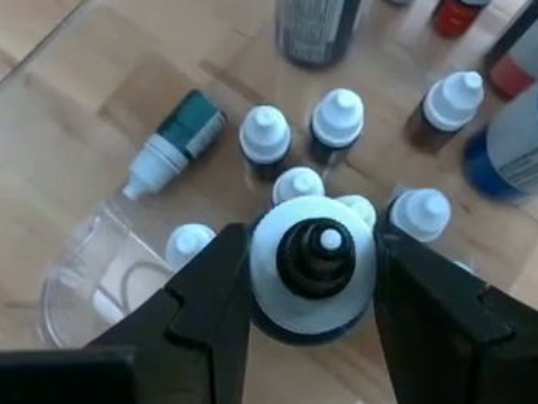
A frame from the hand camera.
Tell me if the white cap located at x=452, y=101 would slide into a 10 millimetres opening without touching the sides. (Y/N)
N
Camera distance of the white cap located at x=452, y=101 (mm)?
About 172 millimetres
